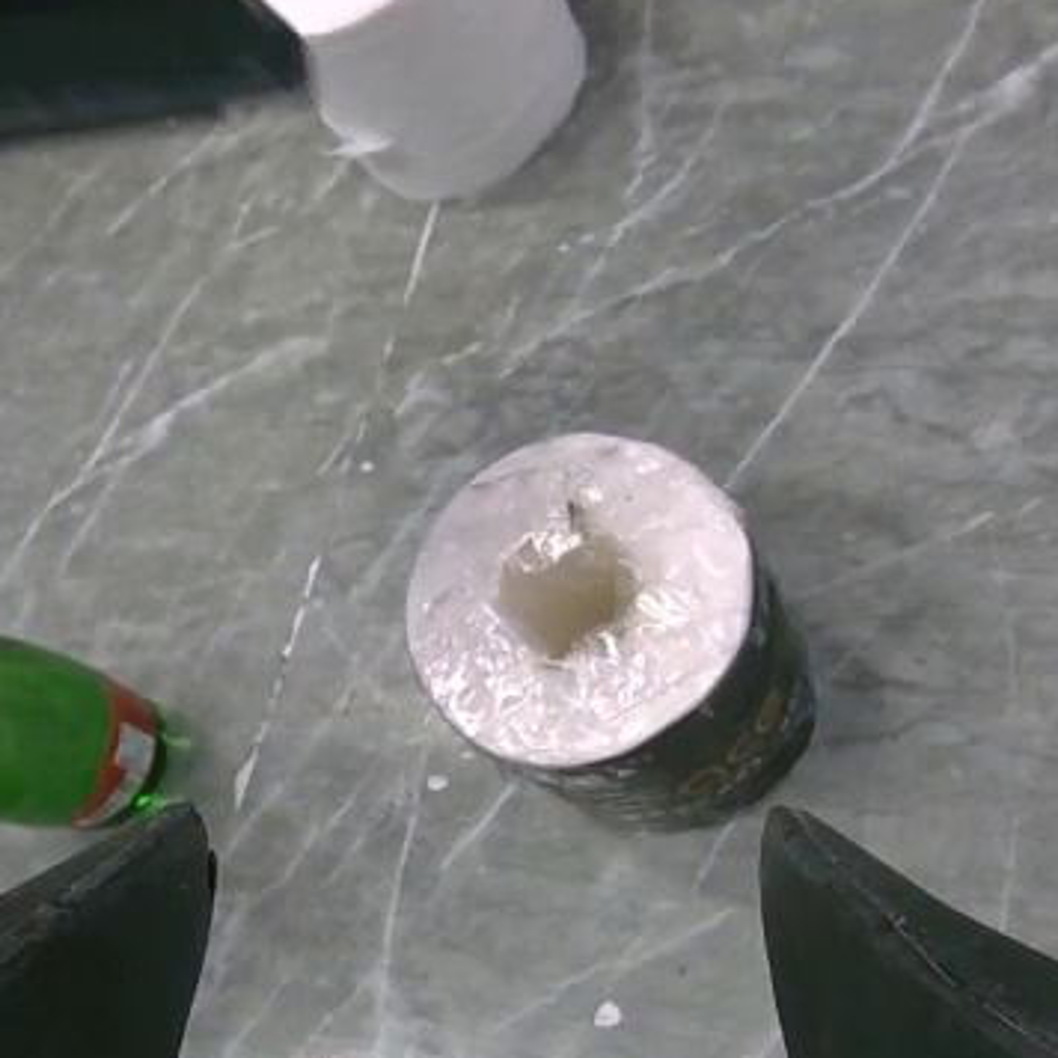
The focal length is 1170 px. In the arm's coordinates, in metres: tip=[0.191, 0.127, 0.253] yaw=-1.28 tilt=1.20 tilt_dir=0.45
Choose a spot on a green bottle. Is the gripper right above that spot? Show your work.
Green bottle: pixel (7, 729)
Spot straight below the gripper: (827, 959)
Gap right in the image ≈ -0.264 m
Gap up in the image ≈ 0.081 m
Image right, in the arm's axes = (cos(yaw), sin(yaw)) = (cos(-1.28), sin(-1.28)) = (0.287, -0.958)
Image up, in the arm's axes = (-sin(yaw), cos(yaw)) = (0.958, 0.287)
Move = gap right × image right + gap up × image up = -0.264 × (0.287, -0.958) + 0.081 × (0.958, 0.287) = (0.002, 0.276) m
Goal = tip + move = (0.191, 0.127) + (0.002, 0.276) = (0.193, 0.403) m
Distance to move = √(0.002² + 0.276²) = 0.276 m
Lined up (within 0.02 m)? 0.276 ≥ 0.02, so no
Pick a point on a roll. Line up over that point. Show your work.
Roll: pixel (601, 631)
Spot straight below the gripper: (827, 959)
Gap right in the image ≈ -0.034 m
Gap up in the image ≈ 0.080 m
Image right, in the arm's axes = (cos(yaw), sin(yaw)) = (cos(-1.28), sin(-1.28)) = (0.287, -0.958)
Image up, in the arm's axes = (-sin(yaw), cos(yaw)) = (0.958, 0.287)
Move = gap right × image right + gap up × image up = -0.034 × (0.287, -0.958) + 0.080 × (0.958, 0.287) = (0.067, 0.056) m
Goal = tip + move = (0.191, 0.127) + (0.067, 0.056) = (0.258, 0.183) m
Distance to move = √(0.067² + 0.056²) = 0.087 m
Lined up already (within 0.02 m)? 0.087 ≥ 0.02, so no
